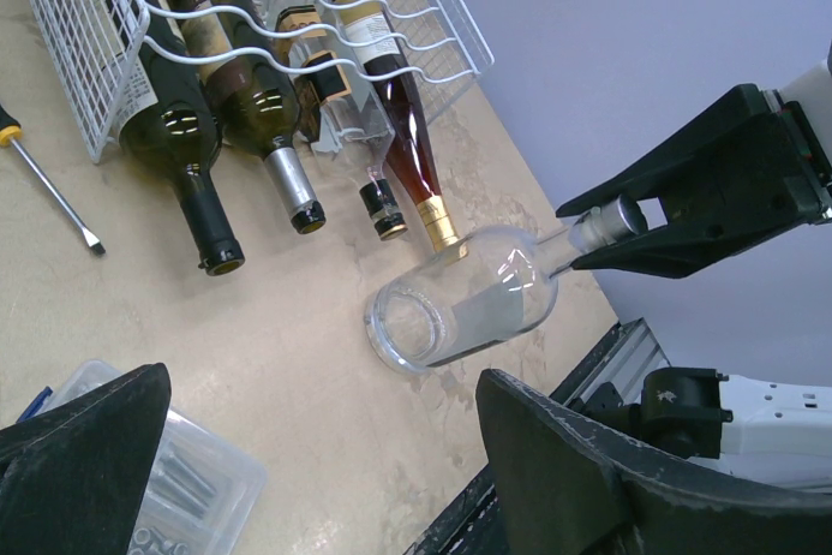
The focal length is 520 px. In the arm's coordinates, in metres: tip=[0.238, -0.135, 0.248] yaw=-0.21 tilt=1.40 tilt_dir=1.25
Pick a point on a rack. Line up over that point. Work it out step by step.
Rack: pixel (73, 24)
Where the gripper would land: (126, 491)
Error right in the image ≈ -0.114 m
Error up in the image ≈ 0.296 m
Image right, in the arm's axes = (cos(yaw), sin(yaw)) = (cos(-0.21), sin(-0.21)) = (0.978, -0.208)
Image up, in the arm's axes = (-sin(yaw), cos(yaw)) = (0.208, 0.978)
Move = error right · image right + error up · image up = -0.114 · (0.978, -0.208) + 0.296 · (0.208, 0.978) = (-0.050, 0.313) m
Goal = tip + move = (0.238, -0.135) + (-0.050, 0.313) = (0.188, 0.178) m
Length of the move = √((-0.050)² + 0.313²) = 0.317 m
Lined up before moving (within 0.02 m)? 0.317 ≥ 0.02, so no
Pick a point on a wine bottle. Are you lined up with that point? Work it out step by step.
Wine bottle: pixel (250, 93)
Where the gripper would land: (126, 491)
Error right in the image ≈ 0.018 m
Error up in the image ≈ 0.303 m
Image right, in the arm's axes = (cos(yaw), sin(yaw)) = (cos(-0.21), sin(-0.21)) = (0.978, -0.208)
Image up, in the arm's axes = (-sin(yaw), cos(yaw)) = (0.208, 0.978)
Move = error right · image right + error up · image up = 0.018 · (0.978, -0.208) + 0.303 · (0.208, 0.978) = (0.081, 0.293) m
Goal = tip + move = (0.238, -0.135) + (0.081, 0.293) = (0.319, 0.158) m
Length of the move = √(0.081² + 0.293²) = 0.304 m
Lined up (within 0.02 m)? 0.304 ≥ 0.02, so no
